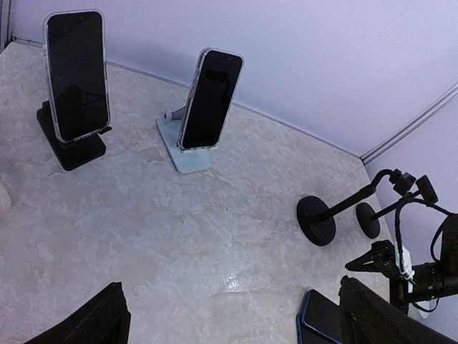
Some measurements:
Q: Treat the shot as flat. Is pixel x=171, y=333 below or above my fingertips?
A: In the shot, pixel x=171, y=333 is below the fingertips.
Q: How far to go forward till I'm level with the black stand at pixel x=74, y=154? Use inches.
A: 8 in or so.
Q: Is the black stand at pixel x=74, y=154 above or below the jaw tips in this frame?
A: The black stand at pixel x=74, y=154 appears above the jaw tips in the frame.
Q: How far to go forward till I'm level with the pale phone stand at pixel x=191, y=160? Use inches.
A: 12 in or so.
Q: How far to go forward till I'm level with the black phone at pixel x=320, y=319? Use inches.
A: 6 in or so.
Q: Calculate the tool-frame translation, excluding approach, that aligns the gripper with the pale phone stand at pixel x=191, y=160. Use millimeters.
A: Go 62 mm left and 75 mm down.
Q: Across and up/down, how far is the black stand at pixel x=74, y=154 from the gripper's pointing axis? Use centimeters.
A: Move 21 cm left and 2 cm down.
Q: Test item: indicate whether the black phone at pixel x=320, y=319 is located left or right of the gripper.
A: Right!
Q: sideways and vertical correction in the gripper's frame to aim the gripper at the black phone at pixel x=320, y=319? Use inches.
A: Move the gripper 6 in right and 12 in down.
